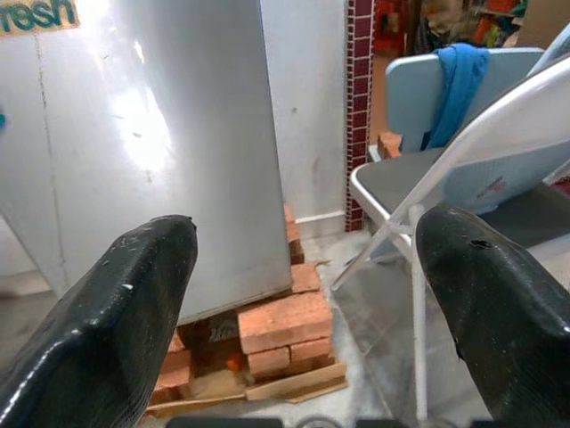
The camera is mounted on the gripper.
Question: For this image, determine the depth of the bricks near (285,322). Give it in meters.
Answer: 0.792

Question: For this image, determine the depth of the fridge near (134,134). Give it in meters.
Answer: 0.535

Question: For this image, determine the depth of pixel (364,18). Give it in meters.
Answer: 0.911

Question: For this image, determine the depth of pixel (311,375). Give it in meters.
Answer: 0.836

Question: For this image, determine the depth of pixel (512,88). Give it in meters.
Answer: 0.396

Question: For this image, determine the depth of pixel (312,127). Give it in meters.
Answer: 1.060

